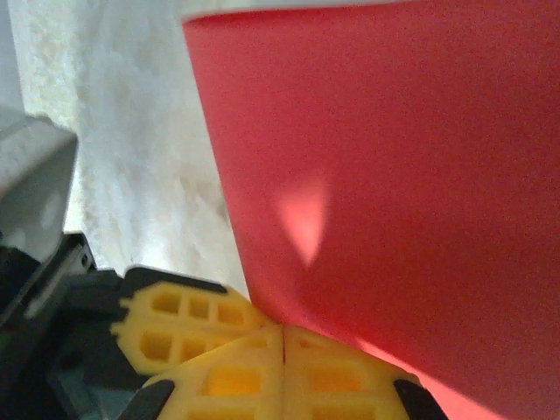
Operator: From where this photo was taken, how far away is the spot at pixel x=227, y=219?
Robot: approx. 0.153 meters
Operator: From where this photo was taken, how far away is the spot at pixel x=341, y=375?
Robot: approx. 0.072 meters
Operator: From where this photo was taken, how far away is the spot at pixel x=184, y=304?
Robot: approx. 0.125 meters
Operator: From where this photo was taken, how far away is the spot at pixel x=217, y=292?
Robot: approx. 0.136 meters
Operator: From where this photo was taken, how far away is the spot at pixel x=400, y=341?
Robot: approx. 0.095 meters
